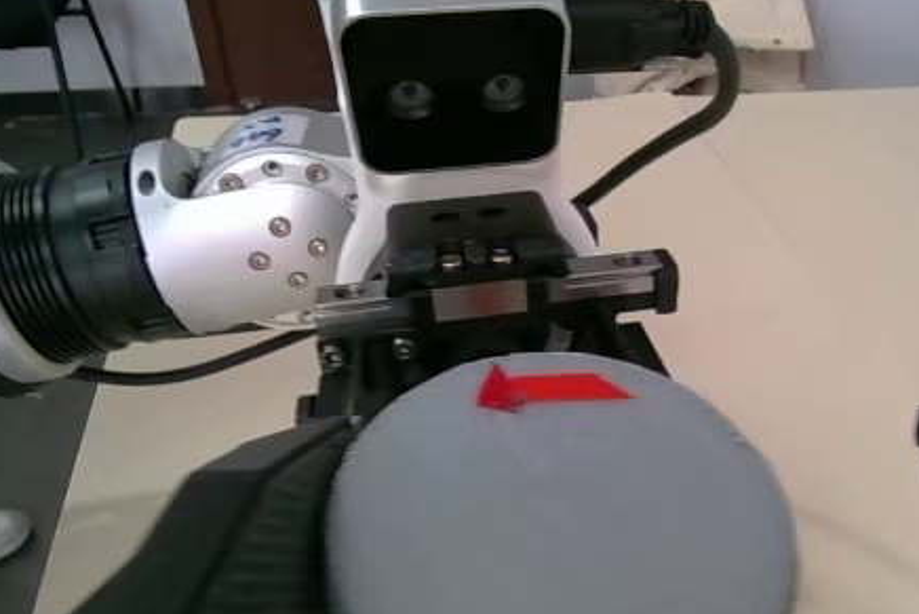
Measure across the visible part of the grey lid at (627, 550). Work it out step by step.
Real size ≈ 4.7 cm
Edge pixels: (329, 550), (793, 550)
Apparent size = 793 − 329 = 464 px
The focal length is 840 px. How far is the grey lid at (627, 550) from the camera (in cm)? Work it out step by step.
Distance from the camera = focal length × real size ÷ apparent size = 840 × 4.7 ÷ 464 = 8.5 cm
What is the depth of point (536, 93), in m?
0.175
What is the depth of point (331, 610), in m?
0.080
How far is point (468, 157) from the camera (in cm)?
18.7
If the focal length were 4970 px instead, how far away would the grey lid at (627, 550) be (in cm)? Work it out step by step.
Distance from the camera = focal length × real size ÷ apparent size = 4970 × 4.7 ÷ 464 = 50.3 cm
